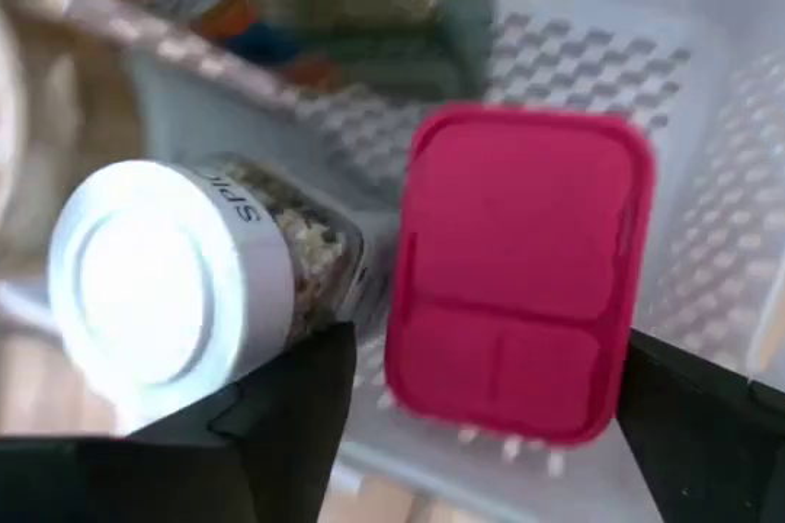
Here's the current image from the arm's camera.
From which side should air be blown at the red lid to move it away from the photo's middle, left or right?
Answer: left
If the column index for the red lid were accidentally copied from the white-lidded jar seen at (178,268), would it be too large or too small, with columns numbered left to right?
Answer: too small
If you push the white-lidded jar sideways from its left side, as seen from the camera, does it move away from the gripper or toward the gripper?
Answer: toward the gripper
Would a gripper entering from the left border of the photo reach the white basket seen at (736,77) sooner than one entering from the right border?
Answer: no
